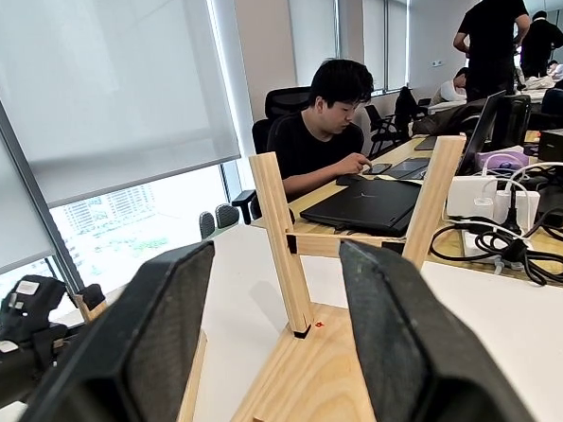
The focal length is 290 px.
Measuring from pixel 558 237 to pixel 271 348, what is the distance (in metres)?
0.552

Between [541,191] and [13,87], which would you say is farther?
[13,87]

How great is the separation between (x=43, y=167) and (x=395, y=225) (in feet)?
4.541

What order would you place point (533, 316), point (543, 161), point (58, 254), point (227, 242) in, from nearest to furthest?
1. point (533, 316)
2. point (227, 242)
3. point (543, 161)
4. point (58, 254)

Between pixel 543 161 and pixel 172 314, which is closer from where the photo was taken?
pixel 172 314

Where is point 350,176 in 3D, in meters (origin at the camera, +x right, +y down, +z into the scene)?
(0.243, -0.120, 1.027)

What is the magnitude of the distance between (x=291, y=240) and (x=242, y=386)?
16.9 centimetres

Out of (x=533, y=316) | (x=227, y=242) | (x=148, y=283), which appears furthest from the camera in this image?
(x=227, y=242)

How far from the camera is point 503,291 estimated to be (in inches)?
15.53

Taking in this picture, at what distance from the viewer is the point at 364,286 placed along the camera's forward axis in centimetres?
7.8

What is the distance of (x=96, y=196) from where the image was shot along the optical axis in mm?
1366

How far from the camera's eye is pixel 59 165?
123.9 cm

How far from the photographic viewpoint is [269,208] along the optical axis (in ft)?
0.991

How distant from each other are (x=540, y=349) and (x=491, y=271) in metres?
0.171

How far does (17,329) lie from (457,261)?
579 mm

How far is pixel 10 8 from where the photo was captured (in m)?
1.072

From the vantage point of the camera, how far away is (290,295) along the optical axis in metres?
0.316

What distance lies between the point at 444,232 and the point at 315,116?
2.459ft

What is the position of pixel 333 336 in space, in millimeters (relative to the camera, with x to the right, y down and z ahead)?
(60, 144, 323)

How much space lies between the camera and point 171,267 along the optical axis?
72mm

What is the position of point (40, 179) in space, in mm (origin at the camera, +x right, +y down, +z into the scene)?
(-1007, -131, 1191)

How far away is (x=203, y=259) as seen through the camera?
0.090 metres

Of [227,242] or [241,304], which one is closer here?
[241,304]
